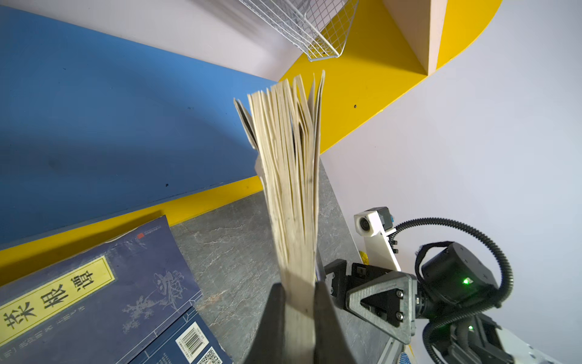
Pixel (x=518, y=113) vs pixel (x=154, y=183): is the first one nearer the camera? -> nope
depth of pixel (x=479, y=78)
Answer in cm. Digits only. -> 58.3
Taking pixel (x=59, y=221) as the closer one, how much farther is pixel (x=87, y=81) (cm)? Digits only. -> 5.0
